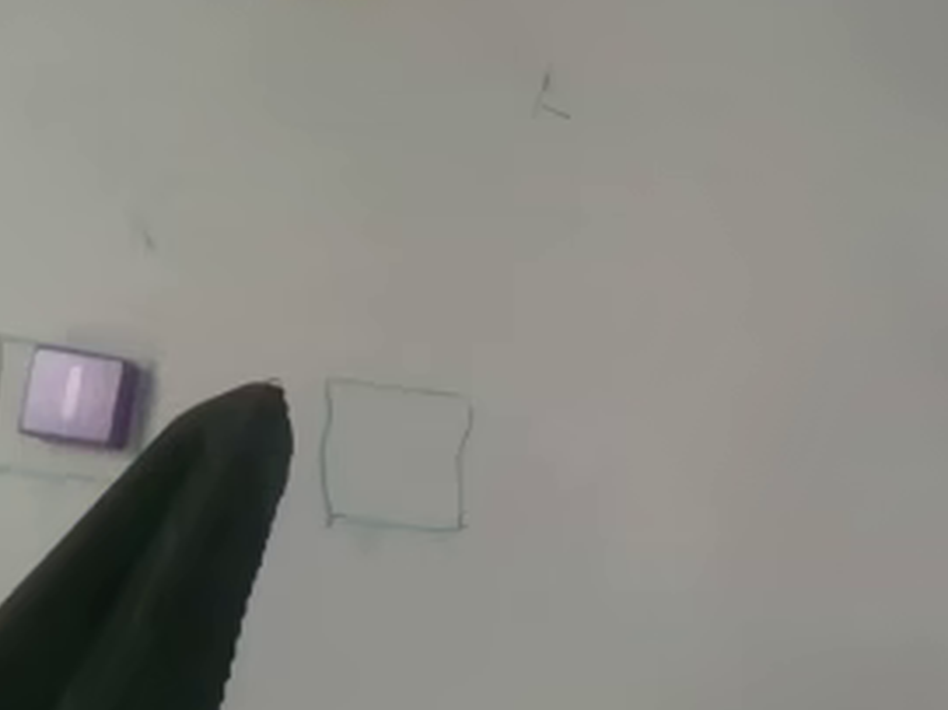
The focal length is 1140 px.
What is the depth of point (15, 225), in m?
0.384
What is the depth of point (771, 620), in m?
0.395
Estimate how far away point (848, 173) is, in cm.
41.0
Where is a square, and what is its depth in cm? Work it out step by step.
Location: (397, 428)
Edges: (320, 449), (463, 461)
Apparent size = √((463 - 320)² + (461 - 449)²) = 144 px
Real size ≈ 4.9 cm
Depth = focal length × real size / apparent size = 1140 × 4.9 / 144 = 38.8 cm
